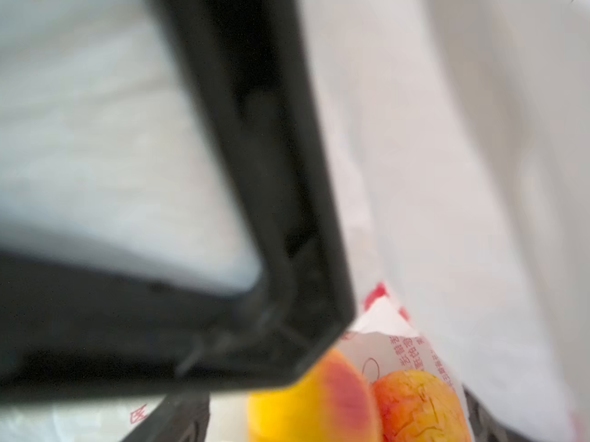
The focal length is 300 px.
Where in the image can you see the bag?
(477, 227)

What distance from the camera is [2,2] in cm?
40.4

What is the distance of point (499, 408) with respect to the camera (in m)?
0.07

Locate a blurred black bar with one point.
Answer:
(253,157)

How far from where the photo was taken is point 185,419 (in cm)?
8.7

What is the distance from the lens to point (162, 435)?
3.06 inches
